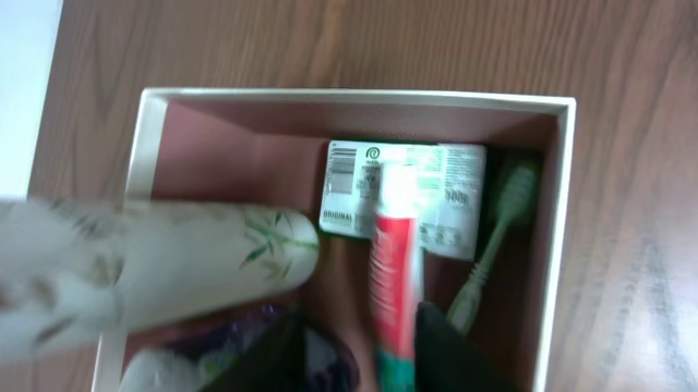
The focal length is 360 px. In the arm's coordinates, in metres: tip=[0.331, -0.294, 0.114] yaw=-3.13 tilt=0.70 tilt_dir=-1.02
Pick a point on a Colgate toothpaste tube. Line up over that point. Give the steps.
Colgate toothpaste tube: at (396, 249)
Going straight down, the gripper lands at: (413, 289)
Gap right in the picture ≈ -0.008 m
Gap up in the picture ≈ 0.018 m
Picture right, in the arm's axes = (cos(yaw), sin(yaw)) = (cos(-3.13), sin(-3.13)) = (-1.000, -0.012)
Picture up, in the arm's axes = (-sin(yaw), cos(yaw)) = (0.012, -1.000)
Move = gap right × picture right + gap up × picture up = -0.008 × (-1.000, -0.012) + 0.018 × (0.012, -1.000) = (0.008, -0.018) m
Goal = tip + move = (0.331, -0.294) + (0.008, -0.018) = (0.339, -0.312) m
Distance to move = √(0.008² + (-0.018)²) = 0.01970 m
Lined up already (within 0.02 m)? 0.01970 < 0.02, so yes
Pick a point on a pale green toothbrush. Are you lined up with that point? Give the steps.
Pale green toothbrush: at (515, 205)
Going straight down, the gripper lands at: (413, 289)
Gap right in the picture ≈ 0.044 m
Gap up in the picture ≈ 0.039 m
Picture right, in the arm's axes = (cos(yaw), sin(yaw)) = (cos(-3.13), sin(-3.13)) = (-1.000, -0.012)
Picture up, in the arm's axes = (-sin(yaw), cos(yaw)) = (0.012, -1.000)
Move = gap right × picture right + gap up × picture up = 0.044 × (-1.000, -0.012) + 0.039 × (0.012, -1.000) = (-0.044, -0.040) m
Goal = tip + move = (0.331, -0.294) + (-0.044, -0.040) = (0.287, -0.334) m
Distance to move = √((-0.044)² + (-0.040)²) = 0.059 m
Lined up (within 0.02 m)? 0.059 ≥ 0.02, so no
